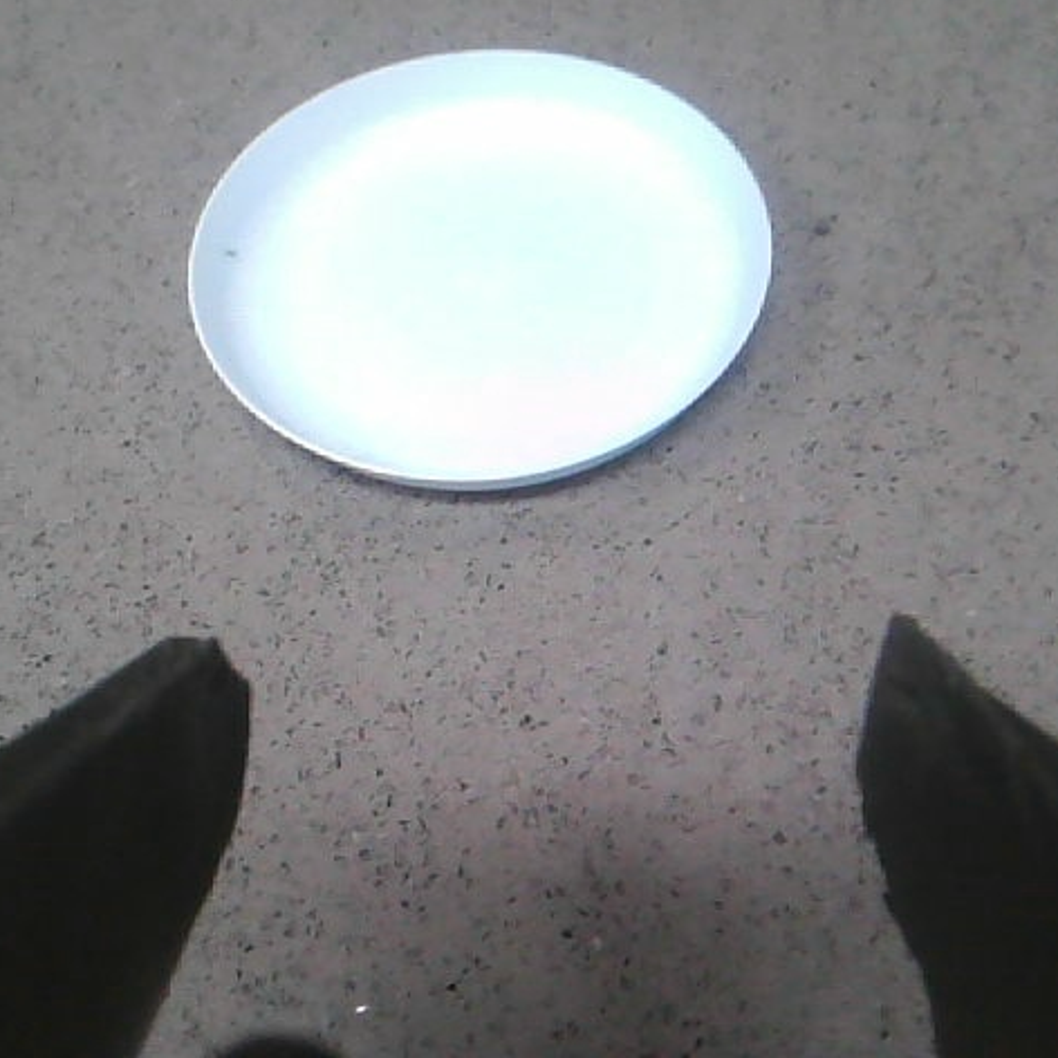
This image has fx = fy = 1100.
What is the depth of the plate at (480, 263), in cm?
34.5
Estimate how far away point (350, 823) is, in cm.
27.2
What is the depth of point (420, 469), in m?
0.322
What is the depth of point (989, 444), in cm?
32.2
